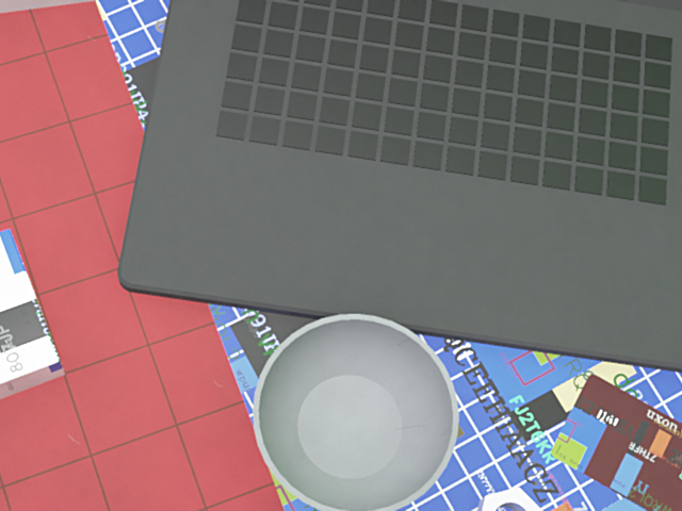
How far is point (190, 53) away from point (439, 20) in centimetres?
15.0

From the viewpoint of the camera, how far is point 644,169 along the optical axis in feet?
2.49

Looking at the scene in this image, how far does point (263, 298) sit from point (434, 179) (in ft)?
0.40

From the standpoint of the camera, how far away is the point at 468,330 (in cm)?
71.7

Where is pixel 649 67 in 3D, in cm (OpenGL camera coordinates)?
(18.6, 11.3, -78.3)

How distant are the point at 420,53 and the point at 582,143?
0.358 feet

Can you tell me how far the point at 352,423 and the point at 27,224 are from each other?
21.2cm

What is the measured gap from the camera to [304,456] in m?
0.69

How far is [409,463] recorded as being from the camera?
2.262 feet

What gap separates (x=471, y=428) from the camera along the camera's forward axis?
0.71 metres

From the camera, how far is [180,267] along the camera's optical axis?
712 millimetres

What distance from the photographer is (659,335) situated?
2.383 ft

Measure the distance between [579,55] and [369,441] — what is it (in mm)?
268

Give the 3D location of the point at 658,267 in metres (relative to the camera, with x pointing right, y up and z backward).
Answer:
(0.181, -0.007, -0.740)

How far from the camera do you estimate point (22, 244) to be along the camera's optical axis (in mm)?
721

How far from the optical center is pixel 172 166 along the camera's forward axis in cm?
73.2

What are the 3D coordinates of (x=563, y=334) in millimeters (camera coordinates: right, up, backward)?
(123, -44, -721)

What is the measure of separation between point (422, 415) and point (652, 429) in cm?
13.1
